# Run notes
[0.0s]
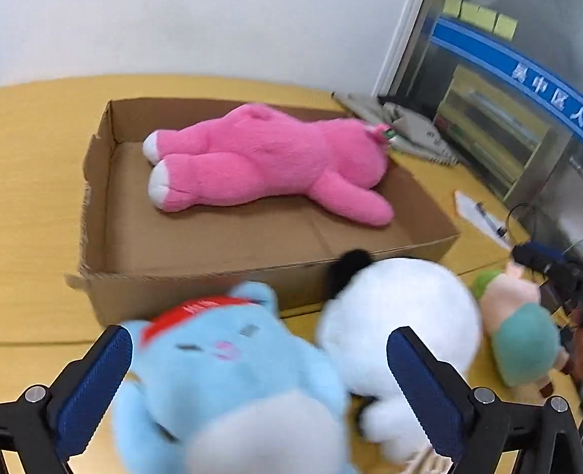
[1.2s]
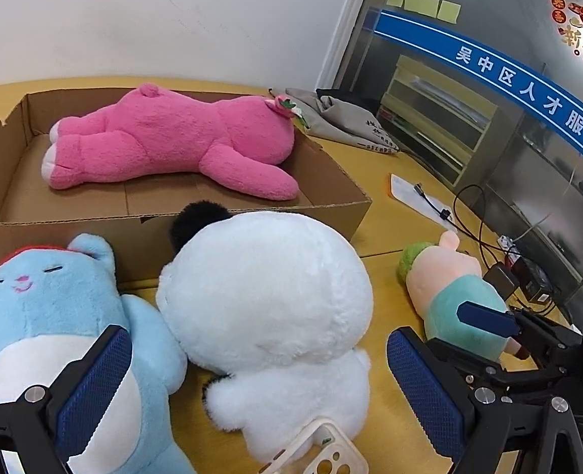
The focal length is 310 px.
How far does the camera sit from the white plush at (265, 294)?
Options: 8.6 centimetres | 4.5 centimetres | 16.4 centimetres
16.4 centimetres
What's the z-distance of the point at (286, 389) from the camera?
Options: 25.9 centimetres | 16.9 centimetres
16.9 centimetres
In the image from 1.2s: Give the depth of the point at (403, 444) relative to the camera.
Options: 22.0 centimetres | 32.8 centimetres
22.0 centimetres
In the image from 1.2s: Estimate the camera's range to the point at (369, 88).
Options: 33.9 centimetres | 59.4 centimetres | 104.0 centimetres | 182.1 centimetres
104.0 centimetres
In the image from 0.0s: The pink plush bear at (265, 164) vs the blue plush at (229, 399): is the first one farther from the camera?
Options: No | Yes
Yes
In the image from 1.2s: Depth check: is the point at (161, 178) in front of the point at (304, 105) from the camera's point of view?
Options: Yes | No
Yes
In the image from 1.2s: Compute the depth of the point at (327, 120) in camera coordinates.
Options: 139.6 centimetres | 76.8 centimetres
76.8 centimetres
